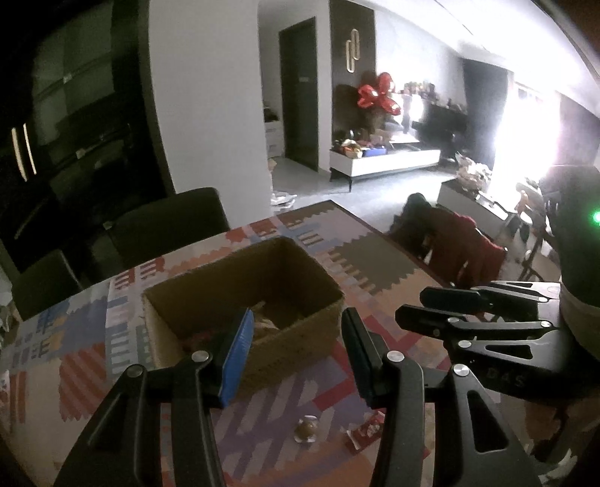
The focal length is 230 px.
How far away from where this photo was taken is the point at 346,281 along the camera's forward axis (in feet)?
1.56

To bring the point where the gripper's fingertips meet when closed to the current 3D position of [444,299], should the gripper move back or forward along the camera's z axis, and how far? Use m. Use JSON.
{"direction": "forward", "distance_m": 0.020}

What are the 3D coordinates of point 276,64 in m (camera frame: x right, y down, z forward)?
(-0.311, -2.796, 2.512)

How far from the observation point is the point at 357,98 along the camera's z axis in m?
2.11

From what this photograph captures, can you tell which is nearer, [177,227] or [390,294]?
[390,294]

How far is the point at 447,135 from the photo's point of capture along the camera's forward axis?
104.92 inches

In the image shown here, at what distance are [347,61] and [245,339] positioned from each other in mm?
2707

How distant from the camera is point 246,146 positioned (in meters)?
1.24

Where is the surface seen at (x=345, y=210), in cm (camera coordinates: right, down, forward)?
(15.0, -13.7, 69.4)

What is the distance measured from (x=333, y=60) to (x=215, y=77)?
158.0 centimetres

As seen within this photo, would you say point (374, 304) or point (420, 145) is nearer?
point (374, 304)

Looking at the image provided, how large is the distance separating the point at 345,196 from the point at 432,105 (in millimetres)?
2303

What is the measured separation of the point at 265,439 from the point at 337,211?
0.62 metres

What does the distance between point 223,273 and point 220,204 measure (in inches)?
15.29

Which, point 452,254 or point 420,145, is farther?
point 420,145

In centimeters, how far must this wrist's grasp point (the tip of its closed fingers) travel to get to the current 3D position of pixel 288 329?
10.5

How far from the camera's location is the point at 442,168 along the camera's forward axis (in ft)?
10.34

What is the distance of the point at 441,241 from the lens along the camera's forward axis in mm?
569

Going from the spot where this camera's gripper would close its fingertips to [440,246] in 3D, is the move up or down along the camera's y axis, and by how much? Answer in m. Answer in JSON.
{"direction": "up", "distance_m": 0.058}

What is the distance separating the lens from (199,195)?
61.9cm

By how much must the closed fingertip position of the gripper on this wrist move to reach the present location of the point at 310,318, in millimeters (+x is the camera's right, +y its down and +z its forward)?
(14, 32, 107)

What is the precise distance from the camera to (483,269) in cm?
43.3

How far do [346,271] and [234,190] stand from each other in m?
1.10

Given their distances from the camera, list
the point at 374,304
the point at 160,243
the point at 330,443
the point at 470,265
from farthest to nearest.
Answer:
the point at 160,243 → the point at 470,265 → the point at 374,304 → the point at 330,443

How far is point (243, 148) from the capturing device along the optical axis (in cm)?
123.9

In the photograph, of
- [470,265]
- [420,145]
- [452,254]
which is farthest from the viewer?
[420,145]

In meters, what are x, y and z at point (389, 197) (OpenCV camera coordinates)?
(0.974, -0.603, 2.255)
